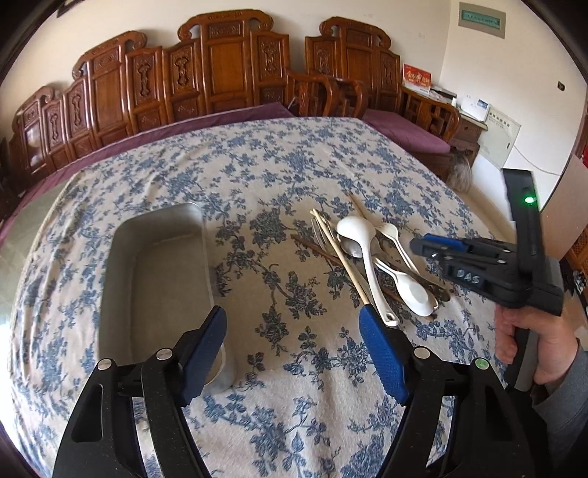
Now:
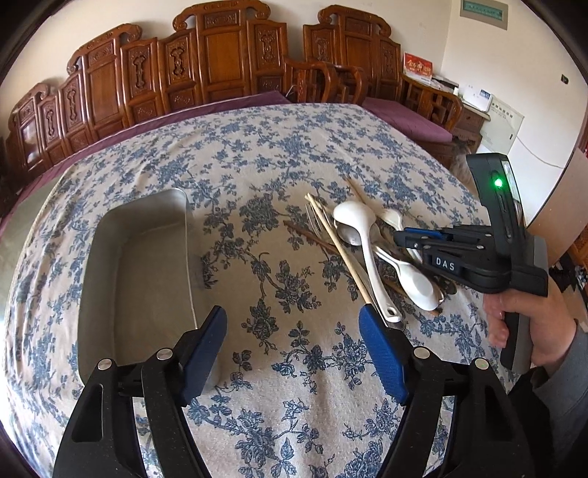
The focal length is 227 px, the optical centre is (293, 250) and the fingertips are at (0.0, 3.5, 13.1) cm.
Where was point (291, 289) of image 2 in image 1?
[300, 298]
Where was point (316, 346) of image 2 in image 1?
[323, 348]
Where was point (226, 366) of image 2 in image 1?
[241, 366]
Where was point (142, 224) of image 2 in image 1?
[155, 235]
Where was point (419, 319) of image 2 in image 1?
[415, 324]
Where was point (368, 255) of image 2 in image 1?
[368, 266]
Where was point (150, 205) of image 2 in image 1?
[165, 217]
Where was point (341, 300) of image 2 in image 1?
[344, 307]
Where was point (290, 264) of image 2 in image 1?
[298, 274]
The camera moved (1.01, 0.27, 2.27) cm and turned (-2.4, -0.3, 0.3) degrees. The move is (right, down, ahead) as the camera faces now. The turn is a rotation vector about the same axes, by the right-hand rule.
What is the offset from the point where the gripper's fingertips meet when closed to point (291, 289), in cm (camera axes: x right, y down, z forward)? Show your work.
In image 1: (300, 298)
Lens distortion: small
Corrected for the turn = (300, 298) rotated by (2.4, 0.3, -0.3) degrees = (301, 288)
Disparity in x = 301 - 291 = 10 px
Pixels from centre = 301 - 293 = 8 px
Depth = (focal length * move right - pixels from centre * move ahead) / disparity = (227 * 1.01 - 8 * 2.27) / 10 = (229.27 - 18.16) / 10 = 211.11 / 10 = 21.1 cm
Right of the camera = (x - centre x) * depth / focal length = (291 - 293) * 21.1 / 227 = -0.2 cm
Down from the camera = (y - centre y) * depth / focal length = (289 - 250) * 21.1 / 227 = 3.6 cm
From the fingertips = (right, down, depth) - fingertips = (-0.2, 3.6, 21.1) - (0.0, 3.5, 13.1) = (-0.2, 0.1, 8.0) cm
Would closing now pinch that exact spot? no
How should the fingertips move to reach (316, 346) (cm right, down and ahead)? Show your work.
In image 1: (323, 348)
Lens distortion: small
Corrected for the turn = (323, 348) rotated by (2.4, 0.3, -0.3) degrees = (324, 337)
Disparity in y = 337 - 346 = -9 px, too small to triangulate
Depth by eye ~ 18.5 cm
Right of the camera ~ 2.0 cm
Down from the camera ~ 8.4 cm
From the fingertips = (right, down, depth) - fingertips = (2.0, 8.4, 18.5) - (0.0, 3.5, 13.1) = (2.0, 4.9, 5.4) cm
Would closing now pinch that exact spot? no
